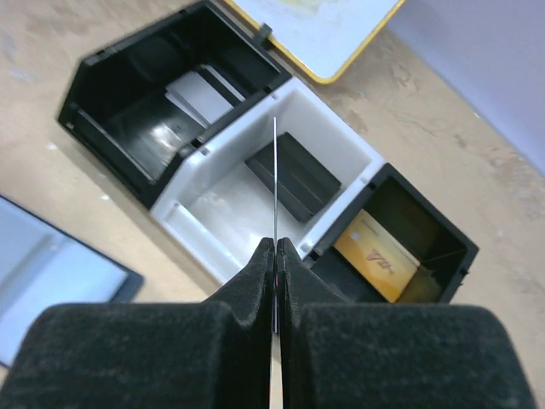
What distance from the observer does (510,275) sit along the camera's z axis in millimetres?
408

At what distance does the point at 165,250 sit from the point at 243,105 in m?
0.15

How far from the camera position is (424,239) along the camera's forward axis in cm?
34.2

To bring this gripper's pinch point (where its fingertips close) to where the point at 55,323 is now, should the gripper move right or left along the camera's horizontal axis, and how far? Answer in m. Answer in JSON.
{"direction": "left", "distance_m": 0.021}

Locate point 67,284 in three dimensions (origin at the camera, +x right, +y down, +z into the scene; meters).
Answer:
(-0.178, 0.063, 0.280)

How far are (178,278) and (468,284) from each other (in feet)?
1.07

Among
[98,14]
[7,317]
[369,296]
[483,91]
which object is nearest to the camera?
[7,317]

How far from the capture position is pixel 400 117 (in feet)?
1.48

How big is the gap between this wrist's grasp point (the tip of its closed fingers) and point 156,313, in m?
0.12

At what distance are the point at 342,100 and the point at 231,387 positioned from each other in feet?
1.42

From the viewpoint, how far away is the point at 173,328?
0.03 meters

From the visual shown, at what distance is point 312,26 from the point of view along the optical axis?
0.40 m

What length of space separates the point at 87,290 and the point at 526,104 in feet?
1.94

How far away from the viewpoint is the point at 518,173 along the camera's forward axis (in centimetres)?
47.5

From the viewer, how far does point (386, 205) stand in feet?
1.12

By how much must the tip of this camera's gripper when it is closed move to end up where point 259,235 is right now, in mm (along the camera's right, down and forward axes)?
(-18, 11, 187)

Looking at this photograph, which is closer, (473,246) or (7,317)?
(7,317)

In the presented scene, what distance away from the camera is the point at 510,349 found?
3.2 centimetres

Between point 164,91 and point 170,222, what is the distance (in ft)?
0.53

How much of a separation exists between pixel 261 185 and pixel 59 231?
0.631 feet

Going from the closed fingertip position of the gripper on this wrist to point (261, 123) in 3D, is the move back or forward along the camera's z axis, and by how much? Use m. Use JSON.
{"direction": "forward", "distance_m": 0.158}

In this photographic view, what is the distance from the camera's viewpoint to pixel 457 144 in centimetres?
46.3

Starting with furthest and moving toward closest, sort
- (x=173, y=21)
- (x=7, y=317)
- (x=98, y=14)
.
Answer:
(x=98, y=14)
(x=173, y=21)
(x=7, y=317)

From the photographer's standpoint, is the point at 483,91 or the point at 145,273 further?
the point at 483,91

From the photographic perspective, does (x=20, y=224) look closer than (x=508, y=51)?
Yes

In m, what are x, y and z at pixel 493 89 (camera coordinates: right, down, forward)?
(0.317, -0.177, 0.487)

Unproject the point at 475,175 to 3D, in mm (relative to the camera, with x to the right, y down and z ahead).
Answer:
(269, -46, 452)
